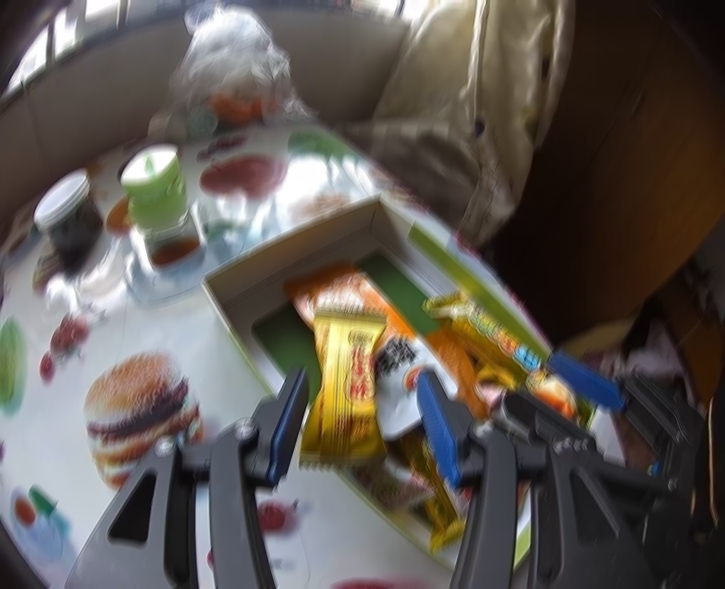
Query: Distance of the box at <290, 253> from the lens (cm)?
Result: 18.3 cm, roughly.
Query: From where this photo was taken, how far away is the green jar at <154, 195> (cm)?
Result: 15.8 cm or so.
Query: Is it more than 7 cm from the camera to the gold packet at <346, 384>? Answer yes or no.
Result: yes
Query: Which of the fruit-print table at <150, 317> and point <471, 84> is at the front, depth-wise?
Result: The fruit-print table at <150, 317> sits closer.
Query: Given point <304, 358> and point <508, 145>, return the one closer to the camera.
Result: Point <304, 358>, I think.
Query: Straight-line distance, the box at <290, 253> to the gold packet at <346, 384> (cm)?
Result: Estimated: 10.5 cm.
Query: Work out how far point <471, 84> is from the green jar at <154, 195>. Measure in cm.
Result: Roughly 54.9 cm.
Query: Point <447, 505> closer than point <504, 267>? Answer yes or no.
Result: yes
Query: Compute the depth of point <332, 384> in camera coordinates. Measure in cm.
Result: About 11.4 cm from the camera.
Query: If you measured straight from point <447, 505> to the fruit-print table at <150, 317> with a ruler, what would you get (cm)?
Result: About 21.9 cm, straight-line.
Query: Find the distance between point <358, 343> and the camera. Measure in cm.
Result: It's roughly 13.1 cm from the lens.
